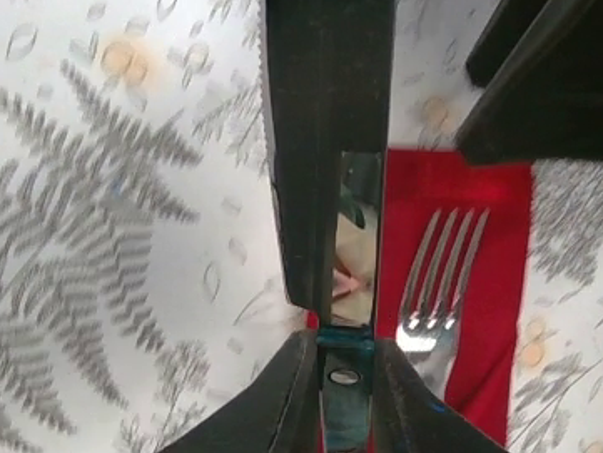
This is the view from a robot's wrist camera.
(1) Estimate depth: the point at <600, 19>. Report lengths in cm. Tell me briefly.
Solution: Roughly 14.4 cm.
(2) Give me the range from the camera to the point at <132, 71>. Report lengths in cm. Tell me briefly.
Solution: 21.2 cm, roughly.
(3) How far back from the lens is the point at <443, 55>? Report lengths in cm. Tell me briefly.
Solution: I'd estimate 23.7 cm.
